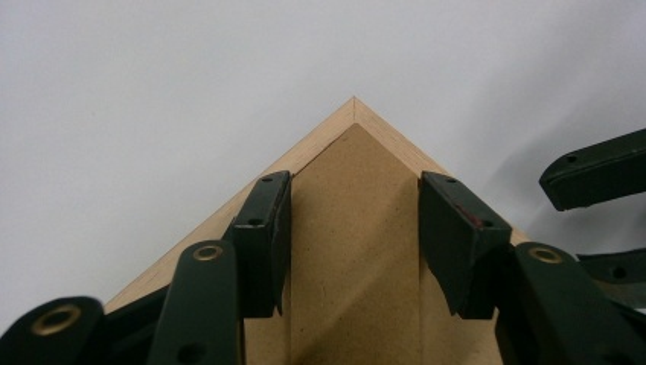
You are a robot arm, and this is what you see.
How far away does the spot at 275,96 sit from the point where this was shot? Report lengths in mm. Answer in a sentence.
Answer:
The spot at 275,96 appears at a camera distance of 166 millimeters.
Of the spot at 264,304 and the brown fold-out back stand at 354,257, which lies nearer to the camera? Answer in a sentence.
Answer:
Of the spot at 264,304 and the brown fold-out back stand at 354,257, nearest the camera position is the spot at 264,304.
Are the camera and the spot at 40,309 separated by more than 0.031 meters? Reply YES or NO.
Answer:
YES.
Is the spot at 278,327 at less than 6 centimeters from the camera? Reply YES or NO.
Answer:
NO.
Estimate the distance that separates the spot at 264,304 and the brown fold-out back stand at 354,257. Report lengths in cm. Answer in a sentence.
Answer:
Measured in 3D, the distance from the spot at 264,304 to the brown fold-out back stand at 354,257 is 3.2 centimeters.
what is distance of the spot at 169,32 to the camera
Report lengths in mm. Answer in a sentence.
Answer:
The distance from the camera to the spot at 169,32 is 187 millimeters.
